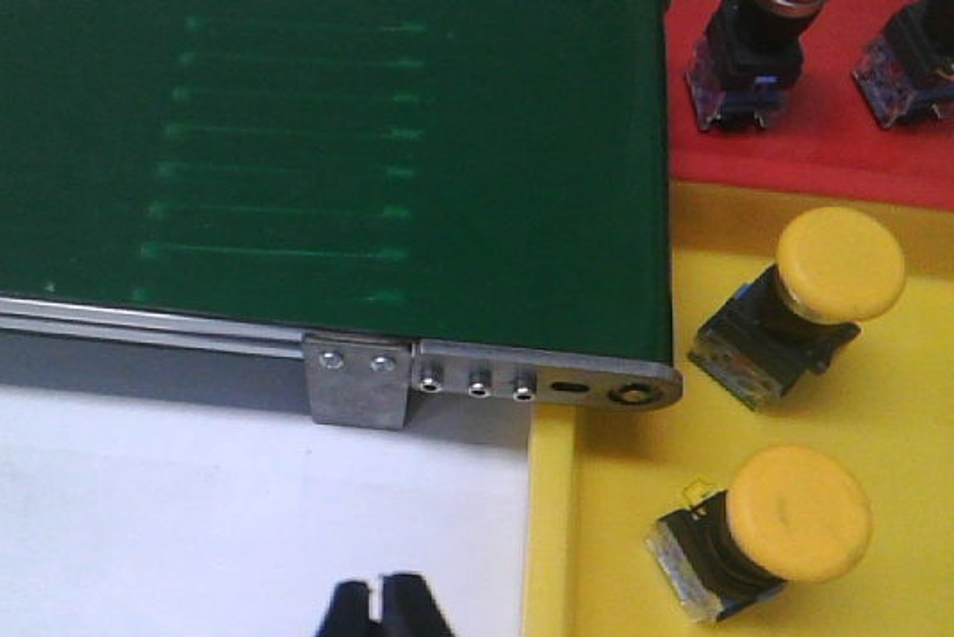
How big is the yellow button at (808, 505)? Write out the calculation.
True size: about 3.6 cm
Edge pixels: (753, 561), (844, 470)
Size in the image = sqrt((844 - 753)^2 + (561 - 470)^2) = 129 px
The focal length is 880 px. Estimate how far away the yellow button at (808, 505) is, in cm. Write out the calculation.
Depth = focal length * true size / size in the image = 880 * 3.6 / 129 = 24.6 cm
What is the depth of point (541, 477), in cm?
28.8
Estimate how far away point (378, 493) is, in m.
0.316
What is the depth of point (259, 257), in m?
0.268
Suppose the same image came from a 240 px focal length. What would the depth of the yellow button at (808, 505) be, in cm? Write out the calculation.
Depth = focal length * true size / size in the image = 240 * 3.6 / 129 = 6.7 cm
